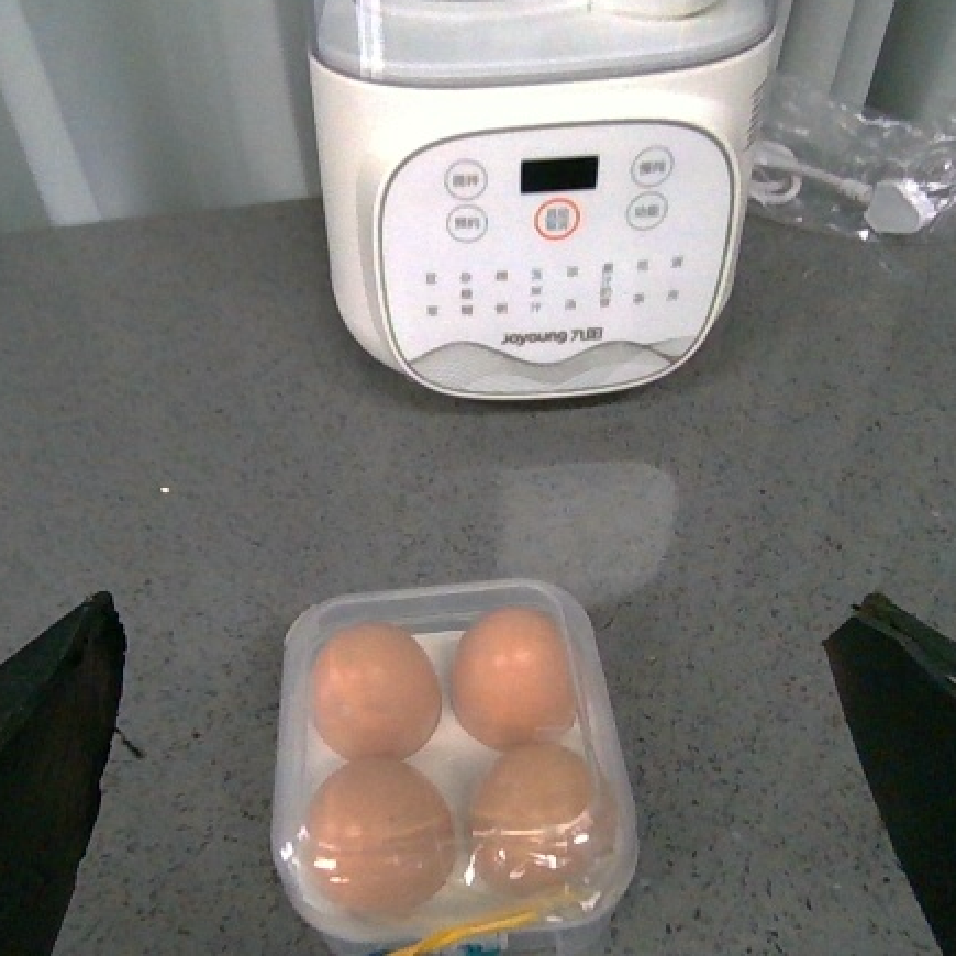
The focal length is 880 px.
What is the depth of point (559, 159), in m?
0.346
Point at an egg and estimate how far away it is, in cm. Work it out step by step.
Position in the image: (513, 691)
Endpoints: (454, 686), (567, 668)
Size in the image = sqrt((567 - 454)**2 + (686 - 668)**2) = 114 px
Actual size ~ 3.4 cm
Distance = focal length * actual size / size in the image = 880 * 3.4 / 114 = 26.2 cm
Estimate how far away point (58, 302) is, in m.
0.565
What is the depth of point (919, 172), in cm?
53.5
